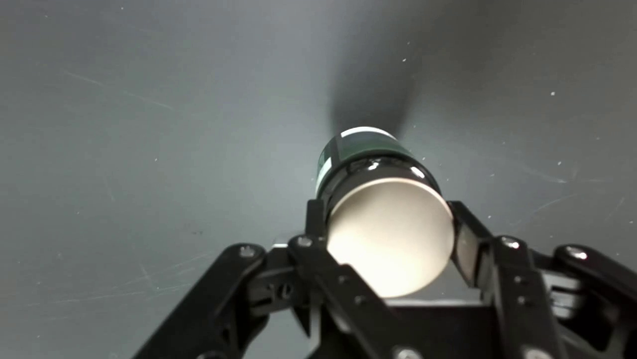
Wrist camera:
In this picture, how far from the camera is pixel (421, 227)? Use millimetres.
153 millimetres
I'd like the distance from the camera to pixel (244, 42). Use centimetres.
30.4 centimetres
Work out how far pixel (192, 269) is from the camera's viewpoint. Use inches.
15.1 inches
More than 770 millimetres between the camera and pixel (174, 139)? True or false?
False
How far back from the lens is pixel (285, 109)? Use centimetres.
31.9 centimetres
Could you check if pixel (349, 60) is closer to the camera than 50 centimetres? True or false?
True
